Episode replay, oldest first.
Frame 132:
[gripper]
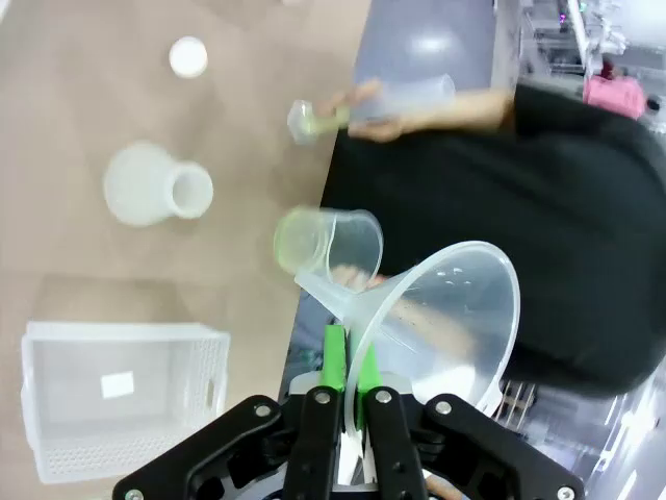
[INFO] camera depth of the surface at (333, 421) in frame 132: 3.6 in
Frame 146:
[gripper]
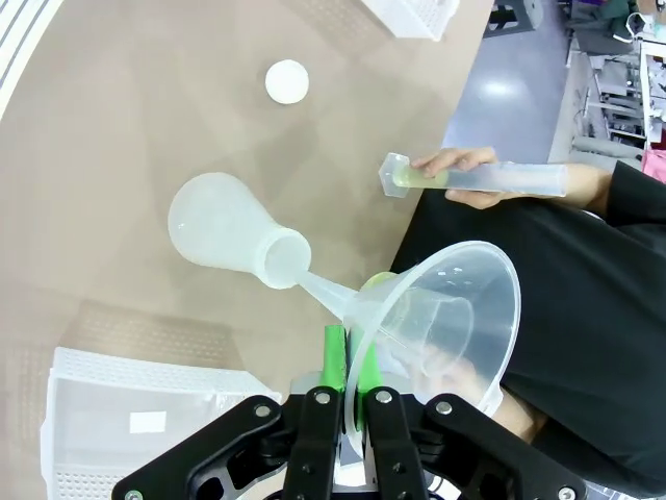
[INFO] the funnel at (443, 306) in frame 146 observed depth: 6.7 in
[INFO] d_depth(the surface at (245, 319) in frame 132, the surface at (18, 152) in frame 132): 11.8 in
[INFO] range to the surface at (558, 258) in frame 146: 19.3 in
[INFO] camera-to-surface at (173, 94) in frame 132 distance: 17.5 in
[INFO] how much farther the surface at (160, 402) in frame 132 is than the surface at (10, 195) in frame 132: 7.8 in
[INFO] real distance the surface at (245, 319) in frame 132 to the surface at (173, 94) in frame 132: 14.6 in
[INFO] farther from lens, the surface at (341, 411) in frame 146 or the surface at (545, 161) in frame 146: the surface at (545, 161) in frame 146
